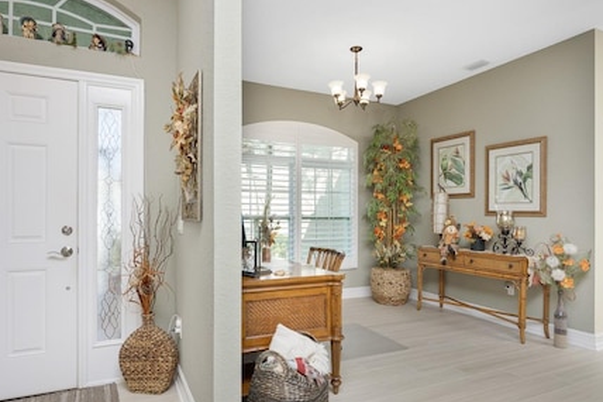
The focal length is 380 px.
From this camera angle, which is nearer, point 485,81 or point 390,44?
point 390,44

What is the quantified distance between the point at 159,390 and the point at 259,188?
3053mm

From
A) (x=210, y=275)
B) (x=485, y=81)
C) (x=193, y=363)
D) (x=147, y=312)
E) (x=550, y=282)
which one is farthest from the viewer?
(x=485, y=81)

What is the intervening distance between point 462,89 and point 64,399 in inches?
212

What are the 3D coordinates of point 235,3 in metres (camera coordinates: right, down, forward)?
(-0.32, -0.96, 1.88)

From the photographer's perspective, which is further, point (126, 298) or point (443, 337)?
point (443, 337)

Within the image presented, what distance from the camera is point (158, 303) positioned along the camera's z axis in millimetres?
2943

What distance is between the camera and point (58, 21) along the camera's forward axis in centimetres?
286

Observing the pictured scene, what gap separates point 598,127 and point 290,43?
3104 millimetres

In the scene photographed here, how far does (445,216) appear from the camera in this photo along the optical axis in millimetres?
5203

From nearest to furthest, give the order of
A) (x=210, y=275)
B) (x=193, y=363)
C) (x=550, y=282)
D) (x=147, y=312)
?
1. (x=210, y=275)
2. (x=193, y=363)
3. (x=147, y=312)
4. (x=550, y=282)

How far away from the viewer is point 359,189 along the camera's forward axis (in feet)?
19.4

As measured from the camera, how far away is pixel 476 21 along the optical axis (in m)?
3.59

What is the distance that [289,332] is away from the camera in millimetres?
2331

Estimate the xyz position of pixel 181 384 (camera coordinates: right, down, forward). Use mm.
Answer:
(-853, 1296, 2638)

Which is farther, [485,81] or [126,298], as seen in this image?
[485,81]

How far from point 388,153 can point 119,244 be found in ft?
12.9

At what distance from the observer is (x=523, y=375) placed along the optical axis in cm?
306

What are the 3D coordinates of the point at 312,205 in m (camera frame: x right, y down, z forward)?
(0.15, 0.07, 5.61)

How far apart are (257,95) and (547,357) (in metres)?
4.40

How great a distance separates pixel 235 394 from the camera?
1.87m

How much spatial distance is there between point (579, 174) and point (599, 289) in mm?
1134

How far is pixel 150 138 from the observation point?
2.96 meters
